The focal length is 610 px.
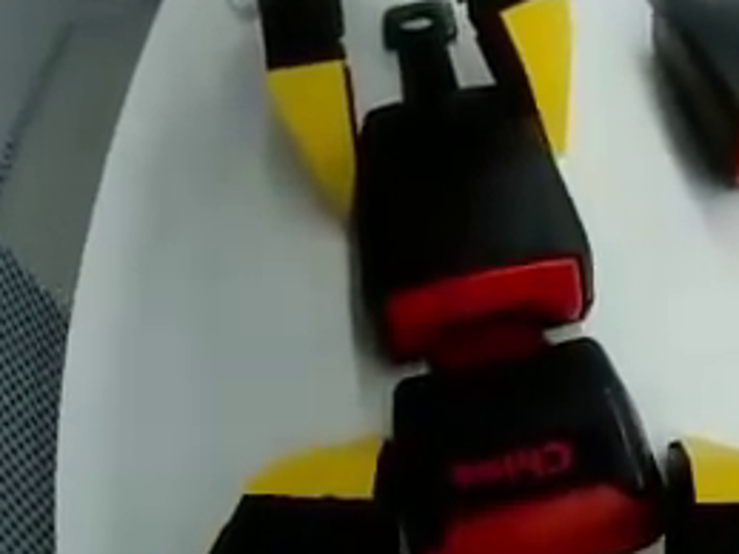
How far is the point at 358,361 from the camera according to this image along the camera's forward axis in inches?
6.05

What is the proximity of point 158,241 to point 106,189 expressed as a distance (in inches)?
1.77

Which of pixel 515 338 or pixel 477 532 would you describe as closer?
pixel 477 532

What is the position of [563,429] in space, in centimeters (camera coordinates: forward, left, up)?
(10.9, -3.6, -3.0)

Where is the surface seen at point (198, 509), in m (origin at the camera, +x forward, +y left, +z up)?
(0.143, 0.046, -0.059)

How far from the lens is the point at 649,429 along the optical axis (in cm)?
12.3

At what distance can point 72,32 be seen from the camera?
0.938ft

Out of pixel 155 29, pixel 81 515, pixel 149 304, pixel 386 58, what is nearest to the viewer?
pixel 81 515

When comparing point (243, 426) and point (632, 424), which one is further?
point (243, 426)

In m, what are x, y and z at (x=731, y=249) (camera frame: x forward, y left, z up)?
(0.139, -0.095, 0.005)

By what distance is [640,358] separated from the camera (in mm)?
133

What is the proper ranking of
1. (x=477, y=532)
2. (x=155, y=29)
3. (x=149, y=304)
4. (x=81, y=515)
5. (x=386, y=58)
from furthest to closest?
(x=155, y=29) > (x=386, y=58) > (x=149, y=304) > (x=81, y=515) > (x=477, y=532)

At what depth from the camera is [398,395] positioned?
0.13m

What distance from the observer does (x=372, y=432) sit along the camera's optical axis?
0.14m

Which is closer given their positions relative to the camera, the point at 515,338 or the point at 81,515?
the point at 515,338

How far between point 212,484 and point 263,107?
0.456 feet

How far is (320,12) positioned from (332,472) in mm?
116

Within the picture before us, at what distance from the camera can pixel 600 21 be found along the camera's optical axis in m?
0.20

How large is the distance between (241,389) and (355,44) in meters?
0.14

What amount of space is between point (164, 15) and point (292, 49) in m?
0.18

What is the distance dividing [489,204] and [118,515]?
129mm

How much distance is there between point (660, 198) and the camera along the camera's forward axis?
0.15m

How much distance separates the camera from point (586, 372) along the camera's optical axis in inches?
4.60
